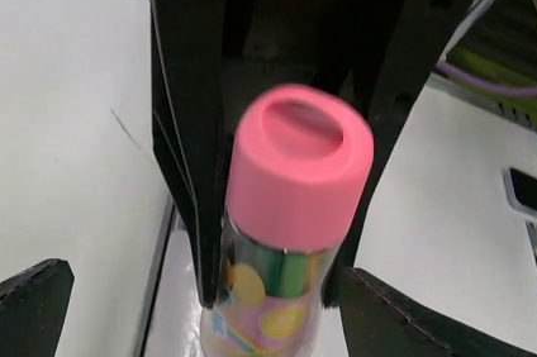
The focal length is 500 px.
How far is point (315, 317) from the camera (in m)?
0.190
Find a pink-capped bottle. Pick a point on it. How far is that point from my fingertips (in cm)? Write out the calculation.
Where the fingertips would meet: at (201, 275), depth ≈ 14.9 cm
Pink-capped bottle: at (302, 161), depth ≈ 14.1 cm
Ahead = object depth − fingertip depth = 14.1 − 14.9 = -0.8 cm
Right of the fingertips ≈ 2.9 cm
Down from the fingertips ≈ -3.3 cm
Straight-line distance = √(ahead² + right² + down²) = √((-0.8)² + 2.9² + (-3.3)²) = 4.5 cm
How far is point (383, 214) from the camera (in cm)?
62.6
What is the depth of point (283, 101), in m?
0.151
